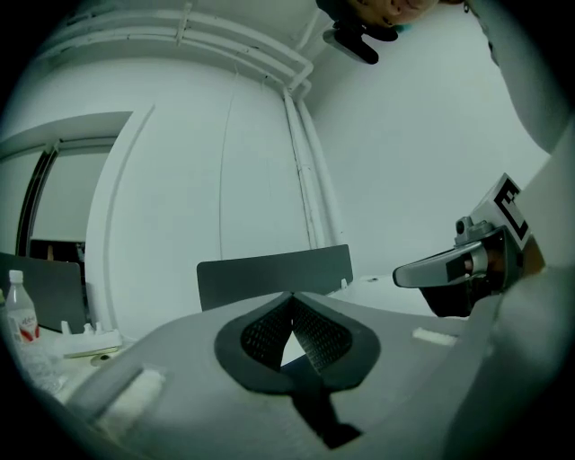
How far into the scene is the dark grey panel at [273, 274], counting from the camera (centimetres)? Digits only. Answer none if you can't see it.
51.9
